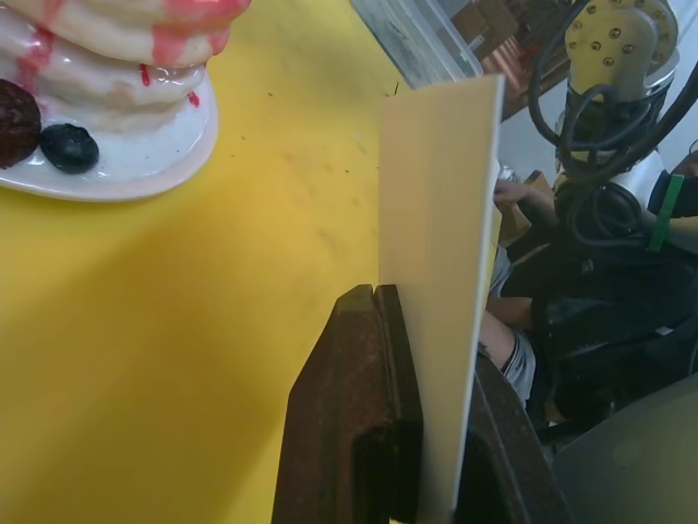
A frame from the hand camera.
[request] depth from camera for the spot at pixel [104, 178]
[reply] 12.4cm
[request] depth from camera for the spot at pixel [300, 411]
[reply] 6.1cm
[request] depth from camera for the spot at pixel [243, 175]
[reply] 19.1cm
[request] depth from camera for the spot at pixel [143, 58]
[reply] 11.2cm
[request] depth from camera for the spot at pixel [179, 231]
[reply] 15.3cm
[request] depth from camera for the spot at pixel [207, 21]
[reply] 11.7cm
